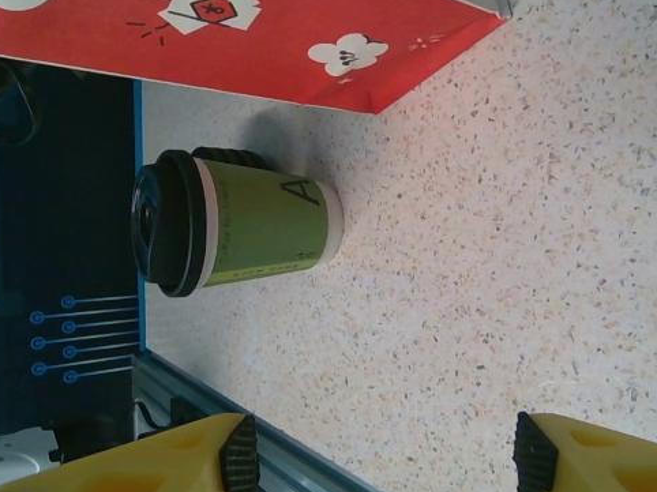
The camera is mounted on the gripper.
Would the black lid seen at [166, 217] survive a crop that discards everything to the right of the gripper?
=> yes
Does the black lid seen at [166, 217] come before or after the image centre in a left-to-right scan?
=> before
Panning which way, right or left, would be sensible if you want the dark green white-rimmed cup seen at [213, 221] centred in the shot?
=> left
